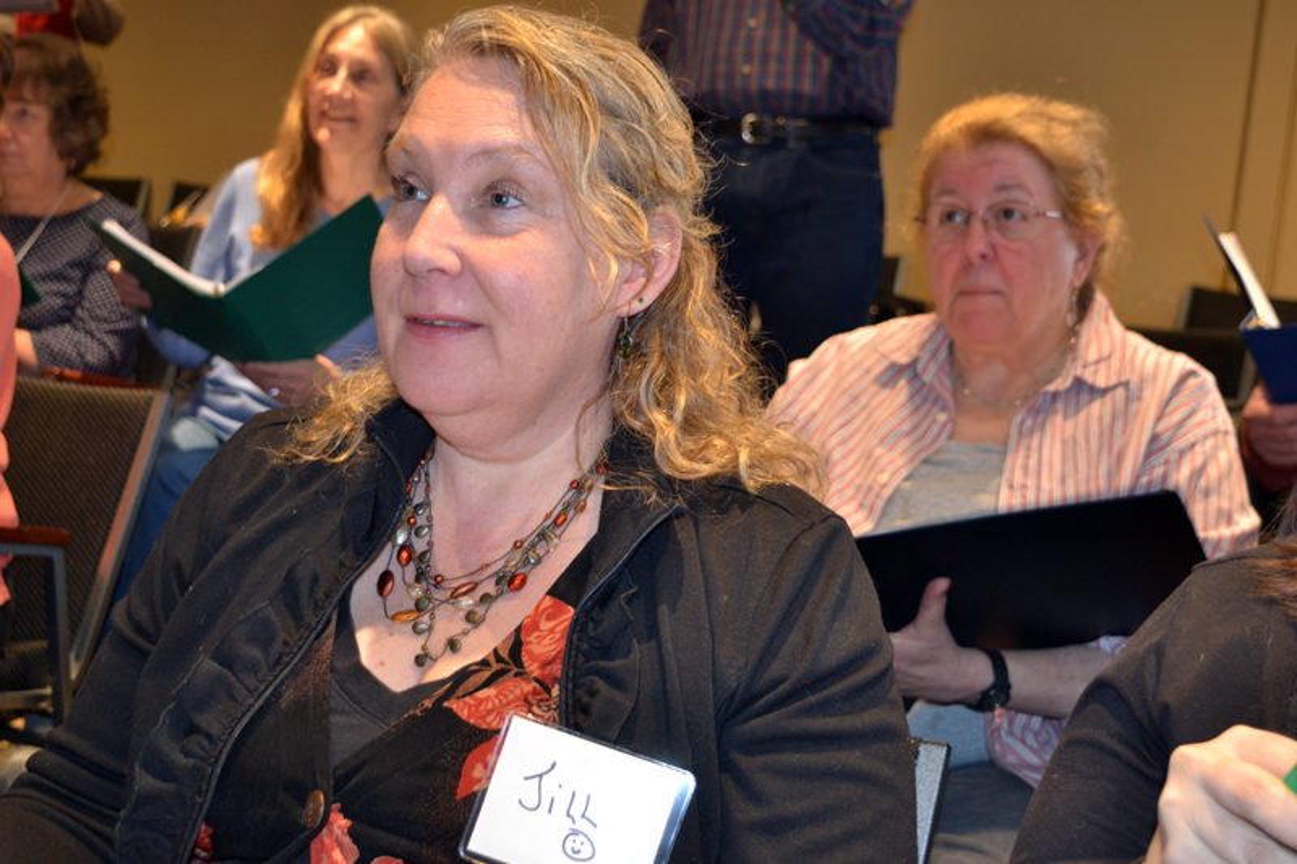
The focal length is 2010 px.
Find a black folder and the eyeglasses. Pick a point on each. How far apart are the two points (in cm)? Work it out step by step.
Black folder: at (1038, 569), depth ~ 166.0 cm
Eyeglasses: at (991, 218), depth ~ 201.3 cm
Gap across the image ~ 32.9 cm
Depth gap = 201.3 - 166.0 = 35.3 cm
Straight-line distance = sqrt(gap across the image**2 + depth gap**2) = sqrt(32.9**2 + 35.3**2) = 48.3 cm
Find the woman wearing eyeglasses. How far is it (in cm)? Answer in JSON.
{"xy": [1010, 419], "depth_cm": 194.9}
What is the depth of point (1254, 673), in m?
1.319
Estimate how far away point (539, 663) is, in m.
1.407
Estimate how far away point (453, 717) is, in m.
1.391
